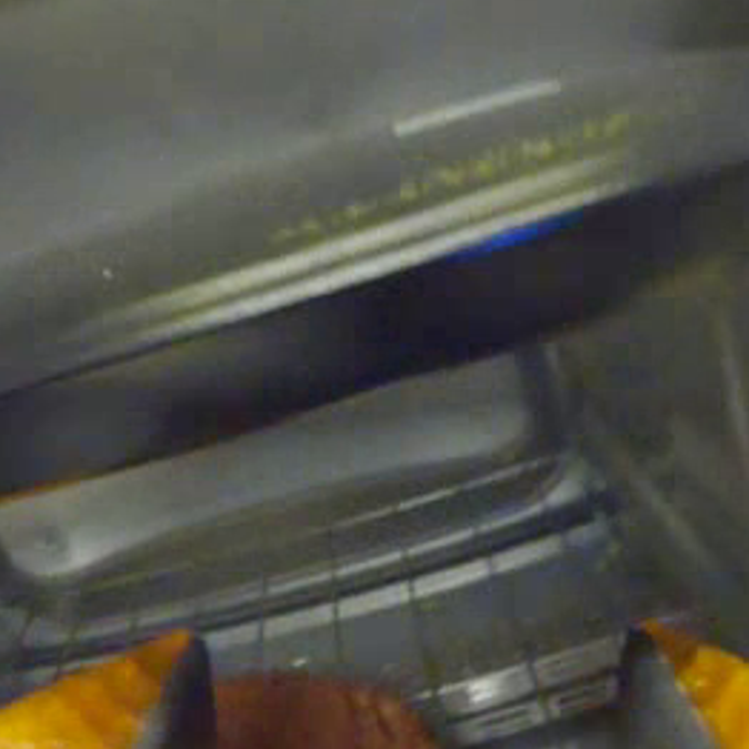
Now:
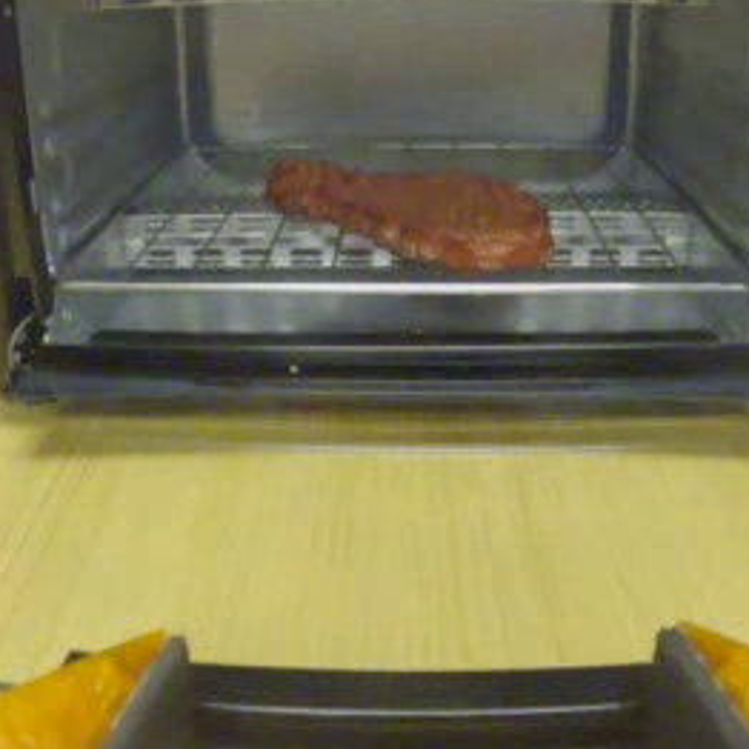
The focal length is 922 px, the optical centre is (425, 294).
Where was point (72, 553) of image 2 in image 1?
out of view
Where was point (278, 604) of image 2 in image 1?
out of view
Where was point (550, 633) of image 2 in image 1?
out of view
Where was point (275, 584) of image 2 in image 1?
out of view
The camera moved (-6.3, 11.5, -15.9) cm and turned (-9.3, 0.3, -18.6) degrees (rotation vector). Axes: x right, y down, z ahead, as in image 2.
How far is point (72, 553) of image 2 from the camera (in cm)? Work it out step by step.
Same point in image 1: out of view, so can't triangulate
Estimated depth ≈ 23.9 cm
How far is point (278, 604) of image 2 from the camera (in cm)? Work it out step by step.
Same point in image 1: out of view, so can't triangulate
Estimated depth ≈ 22.6 cm
